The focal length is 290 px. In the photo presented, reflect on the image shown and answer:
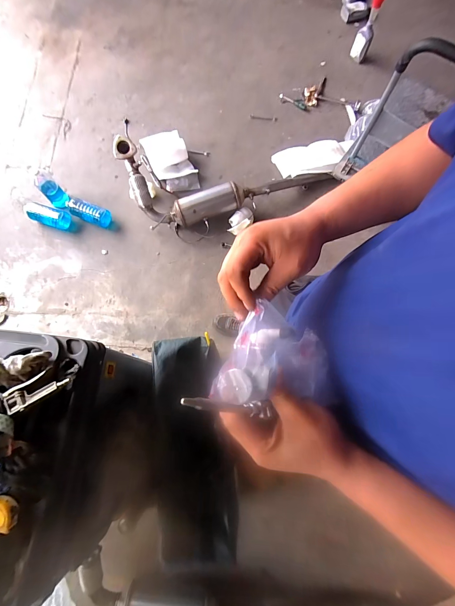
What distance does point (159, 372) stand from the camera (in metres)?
0.91

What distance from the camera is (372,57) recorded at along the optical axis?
2.17 metres

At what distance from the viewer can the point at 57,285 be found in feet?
4.86

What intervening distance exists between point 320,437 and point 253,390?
9.9 cm

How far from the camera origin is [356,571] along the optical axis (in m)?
1.22

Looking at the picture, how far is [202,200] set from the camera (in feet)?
4.75

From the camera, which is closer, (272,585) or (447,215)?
(447,215)

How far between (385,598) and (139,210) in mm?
2047

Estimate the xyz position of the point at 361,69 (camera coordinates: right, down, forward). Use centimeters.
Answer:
(92.9, -162.5, 207.1)

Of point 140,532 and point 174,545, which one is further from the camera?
point 140,532

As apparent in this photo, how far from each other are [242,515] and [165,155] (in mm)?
1872

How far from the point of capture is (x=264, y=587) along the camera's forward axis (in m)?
1.13

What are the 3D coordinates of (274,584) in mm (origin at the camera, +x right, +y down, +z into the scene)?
(191, 1143, 1147)

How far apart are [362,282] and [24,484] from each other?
2.402 ft

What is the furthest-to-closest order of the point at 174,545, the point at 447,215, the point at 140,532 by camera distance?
the point at 140,532
the point at 174,545
the point at 447,215

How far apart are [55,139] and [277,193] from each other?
1327 millimetres

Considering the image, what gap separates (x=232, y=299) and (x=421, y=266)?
0.19 meters

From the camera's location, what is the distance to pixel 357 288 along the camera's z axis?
0.31 m

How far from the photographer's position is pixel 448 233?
227 mm

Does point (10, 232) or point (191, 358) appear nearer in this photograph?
point (191, 358)

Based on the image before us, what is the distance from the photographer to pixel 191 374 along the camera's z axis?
0.95 metres

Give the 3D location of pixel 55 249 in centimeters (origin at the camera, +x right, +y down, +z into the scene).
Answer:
(-91.2, -28.0, 155.5)

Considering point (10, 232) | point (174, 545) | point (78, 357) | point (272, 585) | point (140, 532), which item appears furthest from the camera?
point (10, 232)
